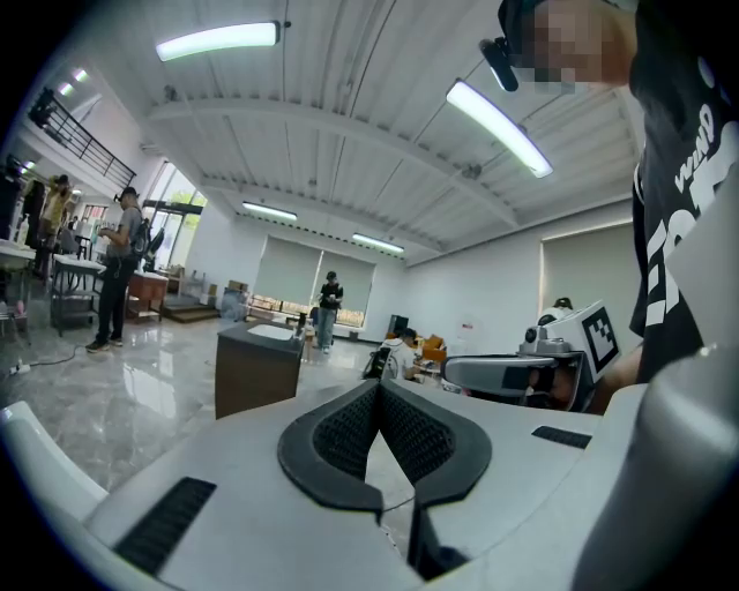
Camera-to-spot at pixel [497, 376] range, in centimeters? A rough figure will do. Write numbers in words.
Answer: Twelve centimetres.
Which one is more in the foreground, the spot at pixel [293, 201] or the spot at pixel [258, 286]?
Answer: The spot at pixel [293, 201].
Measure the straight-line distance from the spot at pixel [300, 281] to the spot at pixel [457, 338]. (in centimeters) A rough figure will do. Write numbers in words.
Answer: Four hundred one centimetres.
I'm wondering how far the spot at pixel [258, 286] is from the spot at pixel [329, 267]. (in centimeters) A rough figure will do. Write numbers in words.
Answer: Two hundred four centimetres.
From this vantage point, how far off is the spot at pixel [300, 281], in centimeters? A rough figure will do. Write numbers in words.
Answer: Four hundred fifty centimetres.
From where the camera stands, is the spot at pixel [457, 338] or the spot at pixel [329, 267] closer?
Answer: The spot at pixel [457, 338].
